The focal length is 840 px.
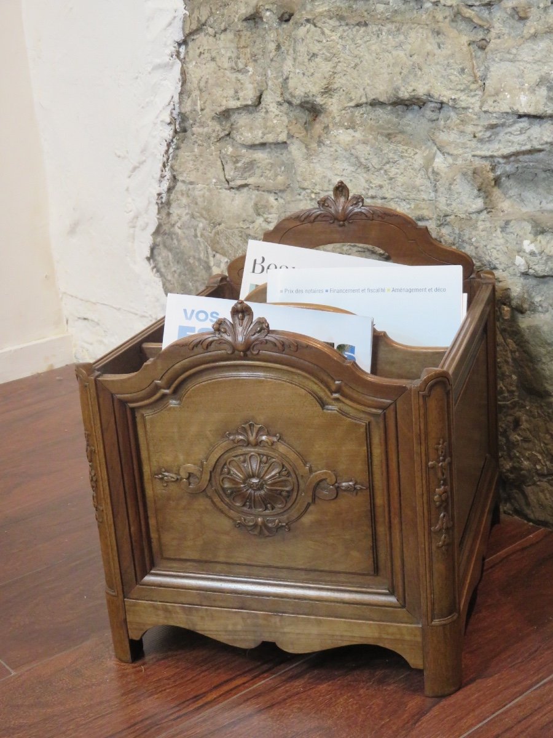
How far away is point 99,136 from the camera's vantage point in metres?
2.08

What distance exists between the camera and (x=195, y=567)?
3.79 ft

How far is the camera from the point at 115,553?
1147mm

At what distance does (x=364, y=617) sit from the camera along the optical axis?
3.59ft

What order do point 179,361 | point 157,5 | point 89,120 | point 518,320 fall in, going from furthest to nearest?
point 89,120
point 157,5
point 518,320
point 179,361

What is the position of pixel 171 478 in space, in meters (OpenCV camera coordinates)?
(-0.14, 0.15, 1.11)

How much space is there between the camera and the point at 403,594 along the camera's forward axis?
3.51 ft

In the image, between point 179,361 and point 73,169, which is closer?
point 179,361

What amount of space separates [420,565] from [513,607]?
31 cm

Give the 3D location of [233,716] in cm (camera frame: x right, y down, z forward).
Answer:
(-6, 45, 108)

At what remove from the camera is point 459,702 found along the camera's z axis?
3.53 feet

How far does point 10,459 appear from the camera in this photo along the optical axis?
75.4 inches

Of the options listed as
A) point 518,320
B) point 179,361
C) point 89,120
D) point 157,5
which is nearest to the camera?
point 179,361

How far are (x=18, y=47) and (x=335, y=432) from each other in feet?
5.54

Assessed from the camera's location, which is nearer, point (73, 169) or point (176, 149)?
point (176, 149)

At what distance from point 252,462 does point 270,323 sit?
7.8 inches

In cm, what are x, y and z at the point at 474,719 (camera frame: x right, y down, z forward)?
(25, 44, 105)

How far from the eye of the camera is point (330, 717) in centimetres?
107

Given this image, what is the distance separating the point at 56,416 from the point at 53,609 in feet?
2.79

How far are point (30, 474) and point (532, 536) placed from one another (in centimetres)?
105

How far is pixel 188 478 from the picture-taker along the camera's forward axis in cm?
111

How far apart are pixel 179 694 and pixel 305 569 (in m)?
0.24

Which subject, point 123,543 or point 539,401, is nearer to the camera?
point 123,543
